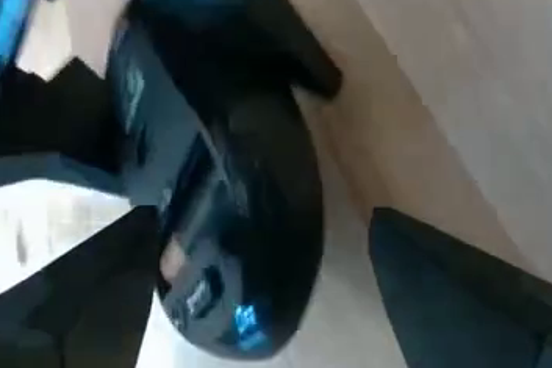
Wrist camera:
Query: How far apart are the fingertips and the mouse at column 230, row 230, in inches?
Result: about 0.7 in
